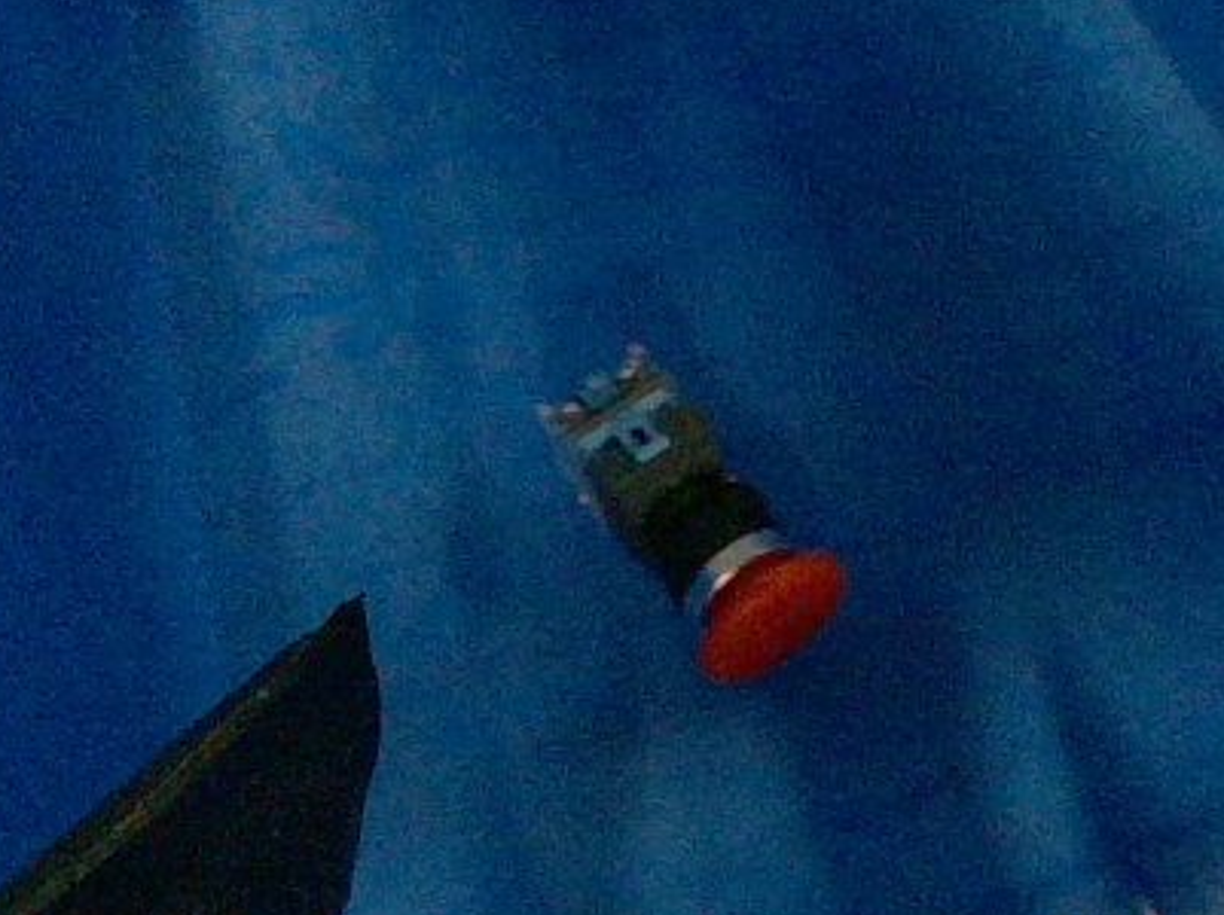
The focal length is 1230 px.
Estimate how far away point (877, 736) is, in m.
0.28
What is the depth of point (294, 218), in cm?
36.0
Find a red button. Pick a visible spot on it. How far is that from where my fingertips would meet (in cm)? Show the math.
Where the fingertips would meet: pixel (868, 674), depth ~ 10.0 cm
Red button: pixel (776, 602), depth ~ 25.7 cm
Ahead = object depth - fingertip depth = 25.7 - 10.0 = 15.7 cm
Right of the fingertips ~ -0.6 cm
Down from the fingertips ~ 2.0 cm
Straight-line distance = sqrt(ahead**2 + right**2 + down**2) = sqrt(15.7**2 + (-0.6)**2 + 2.0**2) = 15.8 cm
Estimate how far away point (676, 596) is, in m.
0.27
